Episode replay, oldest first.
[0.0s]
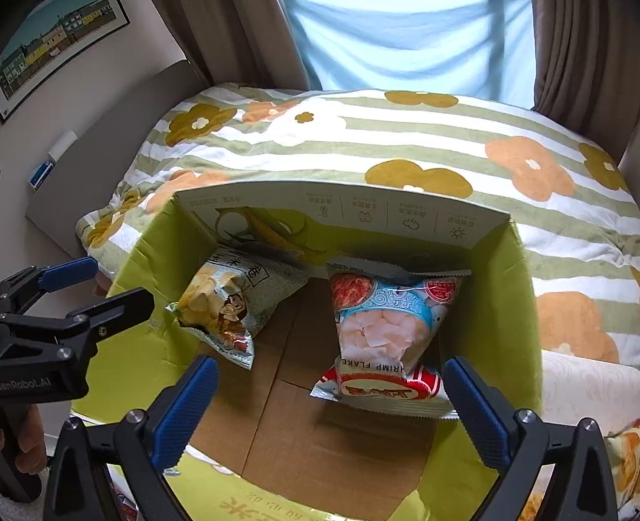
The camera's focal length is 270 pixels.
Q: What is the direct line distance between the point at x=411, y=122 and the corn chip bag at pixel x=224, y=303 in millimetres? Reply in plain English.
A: The distance separating the point at x=411, y=122 and the corn chip bag at pixel x=224, y=303 is roughly 683 mm.
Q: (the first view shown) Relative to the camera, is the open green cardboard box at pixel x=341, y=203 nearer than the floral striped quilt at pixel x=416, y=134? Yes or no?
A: Yes.
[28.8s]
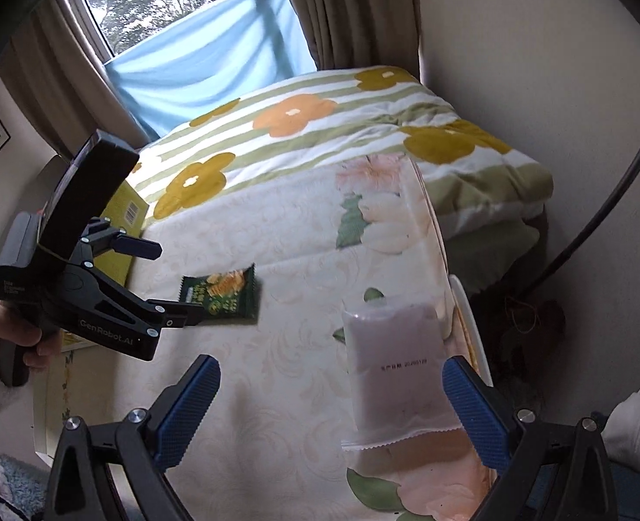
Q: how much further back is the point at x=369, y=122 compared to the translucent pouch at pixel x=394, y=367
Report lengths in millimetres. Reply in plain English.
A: Taking the translucent pouch at pixel x=394, y=367 as the reference, the point at x=369, y=122 is farther away by 469 mm.
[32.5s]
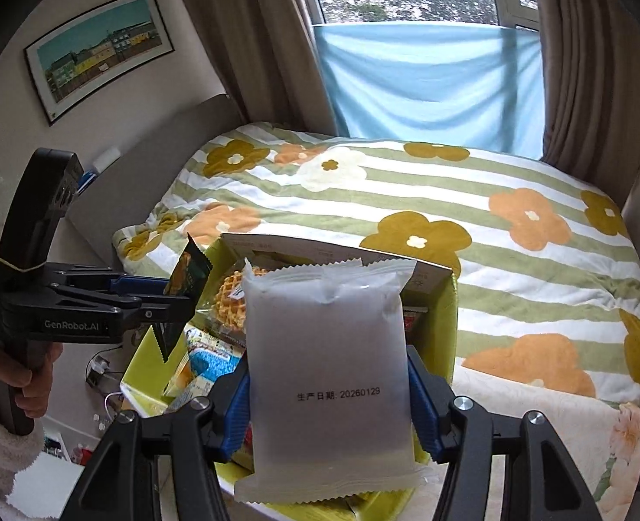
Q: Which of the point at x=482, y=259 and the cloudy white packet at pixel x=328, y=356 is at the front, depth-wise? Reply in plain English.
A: For the point at x=482, y=259 versus the cloudy white packet at pixel x=328, y=356, closer to the camera is the cloudy white packet at pixel x=328, y=356.
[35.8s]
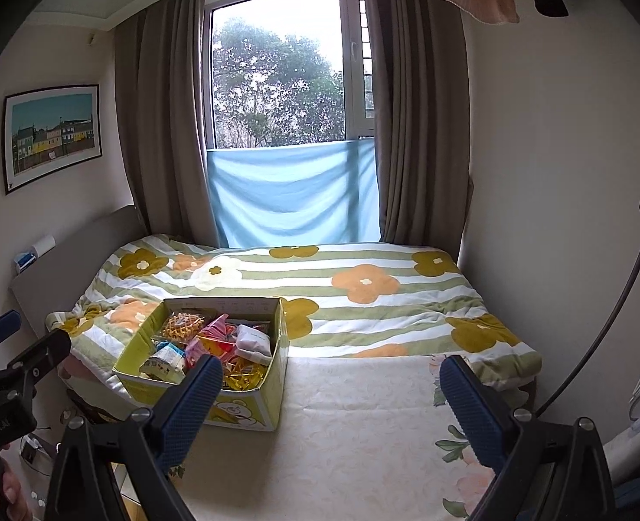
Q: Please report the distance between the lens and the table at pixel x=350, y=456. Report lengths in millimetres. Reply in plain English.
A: From the lens, the table at pixel x=350, y=456 is about 303 mm away.
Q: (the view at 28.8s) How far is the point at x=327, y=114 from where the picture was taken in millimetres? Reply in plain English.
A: From where the picture was taken, the point at x=327, y=114 is about 673 mm away.
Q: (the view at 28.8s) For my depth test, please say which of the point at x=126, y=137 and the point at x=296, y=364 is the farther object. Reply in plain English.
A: For the point at x=126, y=137 versus the point at x=296, y=364, the deeper object is the point at x=126, y=137.
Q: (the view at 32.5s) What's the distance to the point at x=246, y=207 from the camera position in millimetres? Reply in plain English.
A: From where the picture was taken, the point at x=246, y=207 is about 796 mm away.
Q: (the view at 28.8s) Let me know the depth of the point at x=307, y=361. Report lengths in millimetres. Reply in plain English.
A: The point at x=307, y=361 sits 177 mm from the camera.
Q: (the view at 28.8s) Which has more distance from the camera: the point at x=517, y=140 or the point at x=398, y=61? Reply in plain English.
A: Between the point at x=398, y=61 and the point at x=517, y=140, the object deeper in the scene is the point at x=398, y=61.
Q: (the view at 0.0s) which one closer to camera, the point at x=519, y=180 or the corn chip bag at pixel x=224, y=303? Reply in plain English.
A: Comparing the point at x=519, y=180 and the corn chip bag at pixel x=224, y=303, the smaller distance from the camera belongs to the corn chip bag at pixel x=224, y=303.
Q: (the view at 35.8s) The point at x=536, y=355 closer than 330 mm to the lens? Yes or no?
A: No.
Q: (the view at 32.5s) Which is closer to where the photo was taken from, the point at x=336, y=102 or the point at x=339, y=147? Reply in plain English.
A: Between the point at x=336, y=102 and the point at x=339, y=147, the lens is nearest to the point at x=339, y=147.
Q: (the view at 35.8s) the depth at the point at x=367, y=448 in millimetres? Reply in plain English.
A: The point at x=367, y=448 lies at roughly 312 mm from the camera.
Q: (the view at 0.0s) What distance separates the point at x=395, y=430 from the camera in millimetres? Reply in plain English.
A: The camera is separated from the point at x=395, y=430 by 160 mm.
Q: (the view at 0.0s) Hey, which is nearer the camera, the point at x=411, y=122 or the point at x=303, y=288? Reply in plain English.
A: Comparing the point at x=411, y=122 and the point at x=303, y=288, the smaller distance from the camera belongs to the point at x=303, y=288.
